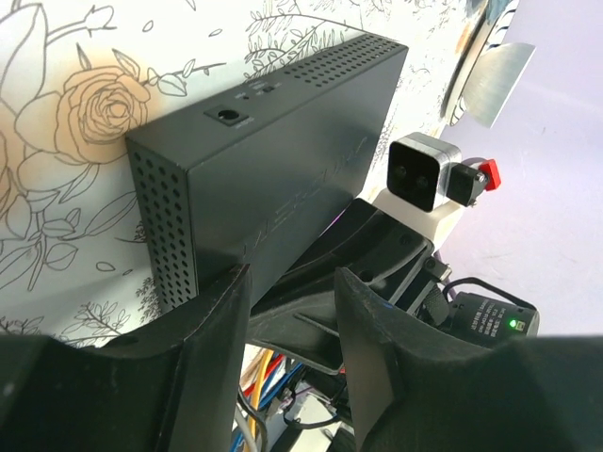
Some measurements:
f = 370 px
Which is nearer in depth, pixel [376, 72] or pixel [54, 294]?
[A] pixel [54, 294]
[B] pixel [376, 72]
-> A
Of pixel [319, 49] and pixel [166, 345], which has the smaller depth?
[A] pixel [319, 49]
[B] pixel [166, 345]
-> B
Estimate depth: pixel [404, 436].
[A] 0.06 metres
[B] 0.03 metres
[C] 0.02 metres
-> A
Which sits further from the lens, pixel [311, 249] or pixel [107, 280]?
[A] pixel [311, 249]
[B] pixel [107, 280]
-> A
